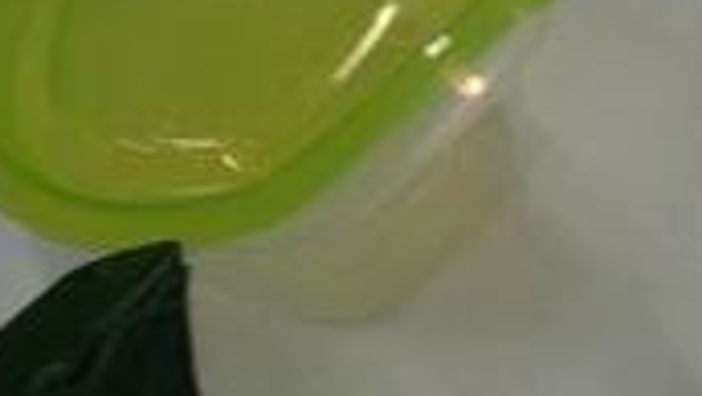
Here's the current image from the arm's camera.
What's the range from the camera to the spot at [455, 389] in centimetres?
Answer:
16.4 cm
what depth is the spot at [218, 361] at
[centimetres]
Answer:
18.7 cm
Is the spot at [344, 242] or is the spot at [83, 87] the farther one from the camera?
Answer:
The spot at [344, 242]
At what distance from the camera does the spot at [361, 283] appear in centimetres?
Answer:
18.4 cm
Give me the depth of the spot at [499, 124]. [centimetres]
Answer:
19.2 cm
For this image, determine the depth of the spot at [251, 140]. [centimetres]
Answer:
13.8 cm
